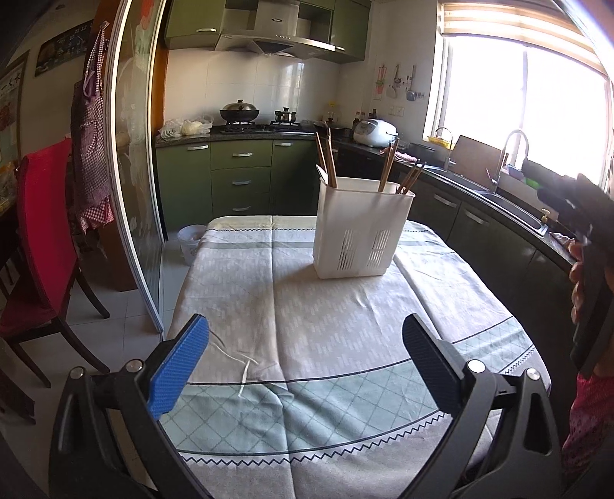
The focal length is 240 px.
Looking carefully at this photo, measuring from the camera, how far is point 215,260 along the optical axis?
40.5 cm

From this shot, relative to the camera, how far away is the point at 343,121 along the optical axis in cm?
209.0

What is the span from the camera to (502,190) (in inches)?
40.06

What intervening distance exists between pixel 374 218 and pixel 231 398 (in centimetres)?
30.3

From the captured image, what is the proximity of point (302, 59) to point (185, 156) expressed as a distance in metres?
1.52

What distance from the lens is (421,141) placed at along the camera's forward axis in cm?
152.0

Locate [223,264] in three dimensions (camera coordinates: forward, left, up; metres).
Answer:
(0.399, 0.144, -0.022)

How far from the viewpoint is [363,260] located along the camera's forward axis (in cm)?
38.4

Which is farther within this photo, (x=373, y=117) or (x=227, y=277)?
(x=373, y=117)

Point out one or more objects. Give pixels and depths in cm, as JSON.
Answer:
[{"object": "table", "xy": [326, 326], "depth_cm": 31.0}, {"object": "white holder", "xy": [361, 230], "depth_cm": 34.8}]

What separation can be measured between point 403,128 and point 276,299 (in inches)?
73.97

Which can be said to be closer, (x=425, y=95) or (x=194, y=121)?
(x=425, y=95)

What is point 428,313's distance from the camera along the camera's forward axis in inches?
13.42

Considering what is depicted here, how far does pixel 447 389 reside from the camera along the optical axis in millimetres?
61

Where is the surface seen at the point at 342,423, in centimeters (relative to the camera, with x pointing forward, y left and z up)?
(19.4, -3.9, -17.7)

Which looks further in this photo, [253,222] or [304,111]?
[304,111]

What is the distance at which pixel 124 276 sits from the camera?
112.4 cm

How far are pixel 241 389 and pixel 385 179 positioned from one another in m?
0.32
